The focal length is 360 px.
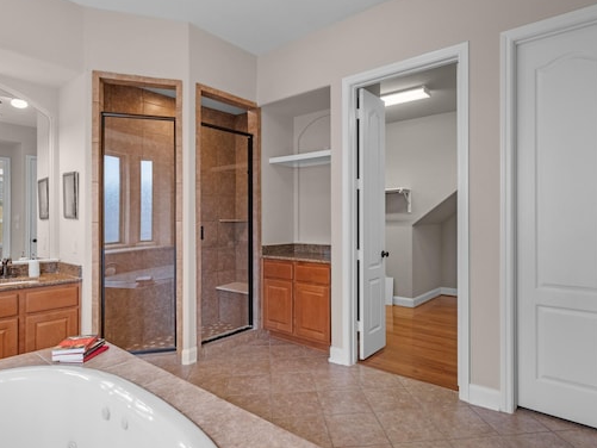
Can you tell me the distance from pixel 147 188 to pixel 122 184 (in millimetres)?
209

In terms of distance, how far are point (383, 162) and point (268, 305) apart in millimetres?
1814

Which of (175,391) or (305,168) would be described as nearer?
(175,391)

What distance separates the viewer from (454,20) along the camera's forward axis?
2.36 meters

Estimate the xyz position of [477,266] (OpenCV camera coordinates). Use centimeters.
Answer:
(116, 27, 231)

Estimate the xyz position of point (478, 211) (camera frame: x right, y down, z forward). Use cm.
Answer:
(117, -8, 230)

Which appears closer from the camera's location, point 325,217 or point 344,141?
point 344,141

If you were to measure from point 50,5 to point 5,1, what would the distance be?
11.2 inches

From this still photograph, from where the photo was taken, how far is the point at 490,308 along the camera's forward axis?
2.26 m

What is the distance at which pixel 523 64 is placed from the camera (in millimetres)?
2174

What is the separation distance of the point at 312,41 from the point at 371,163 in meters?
1.23

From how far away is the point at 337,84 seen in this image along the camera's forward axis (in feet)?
9.87

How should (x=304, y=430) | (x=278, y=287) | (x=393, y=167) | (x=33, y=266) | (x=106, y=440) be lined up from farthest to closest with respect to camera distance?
(x=393, y=167) → (x=278, y=287) → (x=33, y=266) → (x=304, y=430) → (x=106, y=440)

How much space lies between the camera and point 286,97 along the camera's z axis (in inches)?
135

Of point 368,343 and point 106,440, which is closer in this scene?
point 106,440

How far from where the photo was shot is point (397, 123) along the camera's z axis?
16.3 ft

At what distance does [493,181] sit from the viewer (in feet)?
7.32

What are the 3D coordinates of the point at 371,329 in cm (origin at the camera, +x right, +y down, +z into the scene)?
(64, 92, 312)

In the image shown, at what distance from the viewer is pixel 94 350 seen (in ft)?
6.25

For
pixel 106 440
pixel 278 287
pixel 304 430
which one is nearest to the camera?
pixel 106 440

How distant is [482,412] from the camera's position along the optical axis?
2.20 metres

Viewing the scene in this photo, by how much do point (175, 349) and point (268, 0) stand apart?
295 cm

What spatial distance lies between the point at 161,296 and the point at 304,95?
7.46 ft
